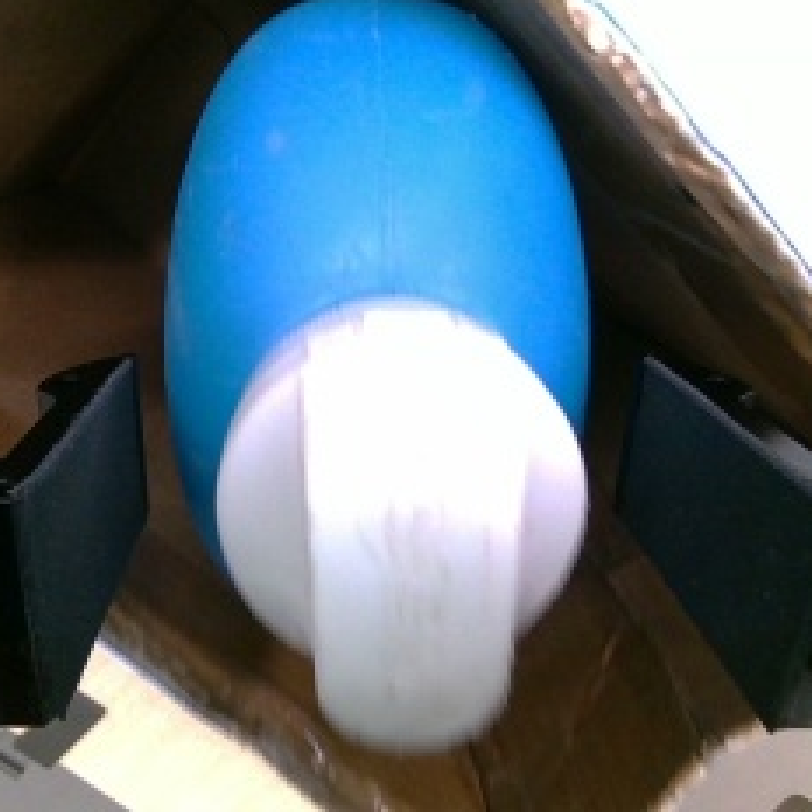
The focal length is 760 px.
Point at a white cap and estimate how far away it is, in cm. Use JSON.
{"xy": [400, 512], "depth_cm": 5.7}
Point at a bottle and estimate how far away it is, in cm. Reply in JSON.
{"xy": [372, 236], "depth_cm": 6.4}
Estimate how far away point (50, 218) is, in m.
0.199
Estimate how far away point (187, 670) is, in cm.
10.5
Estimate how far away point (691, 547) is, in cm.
8.9
